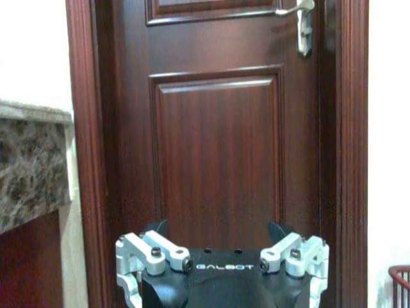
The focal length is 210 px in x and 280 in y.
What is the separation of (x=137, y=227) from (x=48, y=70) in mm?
424

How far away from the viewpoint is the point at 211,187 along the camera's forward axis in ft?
2.26

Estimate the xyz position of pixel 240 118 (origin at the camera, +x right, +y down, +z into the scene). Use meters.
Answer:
(0.107, -0.091, 0.675)

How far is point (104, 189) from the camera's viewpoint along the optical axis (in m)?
0.59

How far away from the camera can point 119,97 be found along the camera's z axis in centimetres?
67.6

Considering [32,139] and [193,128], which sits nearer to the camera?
[32,139]

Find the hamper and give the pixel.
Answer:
[400,282]

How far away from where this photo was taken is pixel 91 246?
58.3 centimetres

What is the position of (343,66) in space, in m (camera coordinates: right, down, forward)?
(0.365, -0.178, 0.556)

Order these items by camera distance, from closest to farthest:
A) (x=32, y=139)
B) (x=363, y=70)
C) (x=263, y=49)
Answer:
(x=32, y=139) → (x=363, y=70) → (x=263, y=49)

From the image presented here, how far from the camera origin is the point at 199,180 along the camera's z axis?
0.69 metres

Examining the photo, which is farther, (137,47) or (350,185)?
(137,47)

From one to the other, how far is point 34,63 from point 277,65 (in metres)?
0.70

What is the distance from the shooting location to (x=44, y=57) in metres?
0.57

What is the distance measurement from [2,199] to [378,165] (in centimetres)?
88.1

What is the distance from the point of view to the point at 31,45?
22.39 inches

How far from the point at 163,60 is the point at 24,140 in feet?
1.30

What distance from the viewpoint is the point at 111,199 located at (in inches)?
24.66
